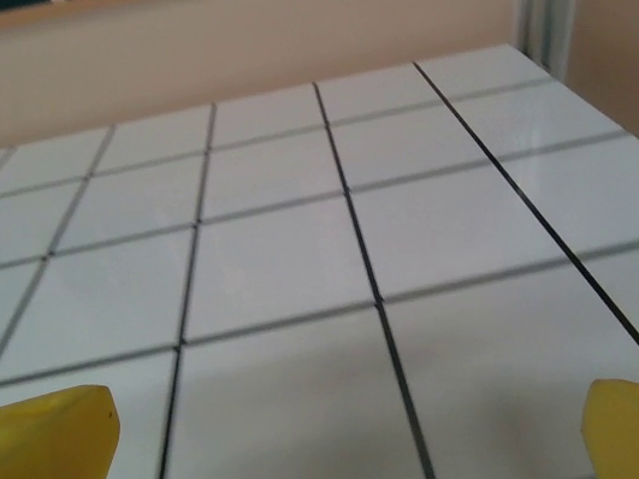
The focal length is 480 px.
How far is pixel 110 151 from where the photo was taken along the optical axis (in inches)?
16.64

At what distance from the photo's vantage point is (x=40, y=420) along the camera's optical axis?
0.08 m

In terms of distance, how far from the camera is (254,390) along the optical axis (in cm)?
20.8

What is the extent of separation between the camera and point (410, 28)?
1.516ft

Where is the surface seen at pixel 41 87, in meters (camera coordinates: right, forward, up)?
(-0.261, 0.453, 0.143)

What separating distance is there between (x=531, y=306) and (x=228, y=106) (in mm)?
341

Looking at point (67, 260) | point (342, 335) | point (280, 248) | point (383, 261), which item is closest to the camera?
point (342, 335)

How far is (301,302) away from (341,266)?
31mm

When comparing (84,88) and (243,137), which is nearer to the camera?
(243,137)

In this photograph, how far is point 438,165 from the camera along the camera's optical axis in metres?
0.32

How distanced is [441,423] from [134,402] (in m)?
0.13

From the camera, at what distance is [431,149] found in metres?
0.33

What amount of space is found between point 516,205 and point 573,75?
0.26 meters

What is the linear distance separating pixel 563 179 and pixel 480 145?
0.07 m

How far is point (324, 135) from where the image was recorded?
376 millimetres

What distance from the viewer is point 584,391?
17.9 cm

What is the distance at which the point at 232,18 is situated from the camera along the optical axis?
437 millimetres

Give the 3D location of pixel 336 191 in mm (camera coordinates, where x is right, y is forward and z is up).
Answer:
(11, 313, 31)

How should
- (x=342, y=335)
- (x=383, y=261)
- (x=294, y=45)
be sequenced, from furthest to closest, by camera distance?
(x=294, y=45), (x=383, y=261), (x=342, y=335)

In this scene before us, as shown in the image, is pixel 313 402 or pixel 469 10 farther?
pixel 469 10

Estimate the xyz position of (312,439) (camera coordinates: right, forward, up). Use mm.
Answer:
(-3, 186, -78)

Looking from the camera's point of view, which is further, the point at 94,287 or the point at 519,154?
the point at 519,154

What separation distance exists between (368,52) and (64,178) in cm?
30.3
